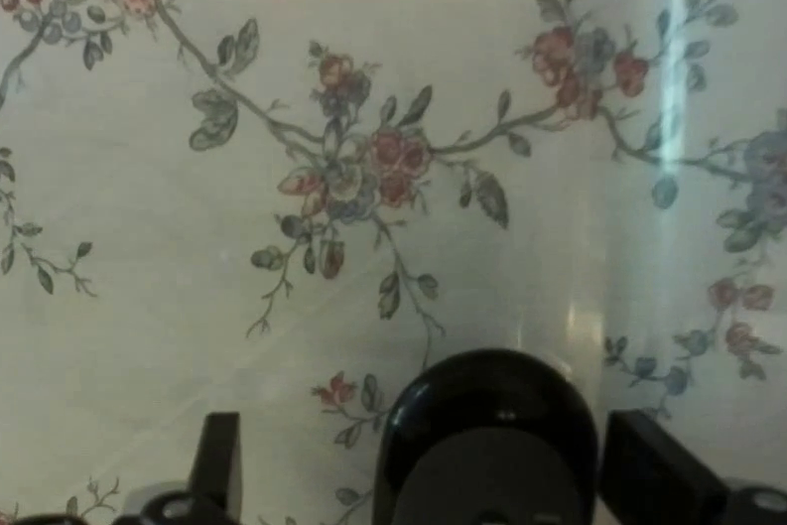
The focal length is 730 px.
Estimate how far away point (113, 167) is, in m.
0.183
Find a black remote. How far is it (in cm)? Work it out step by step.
Position in the image: (483, 499)
Edges: (376, 478), (594, 478)
Size in the image = 594 − 376 = 218 px
Physical size ≈ 4.7 cm
Distance = focal length × physical size ÷ size in the image = 730 × 4.7 ÷ 218 = 15.7 cm
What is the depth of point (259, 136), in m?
0.182
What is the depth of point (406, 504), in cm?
15.8
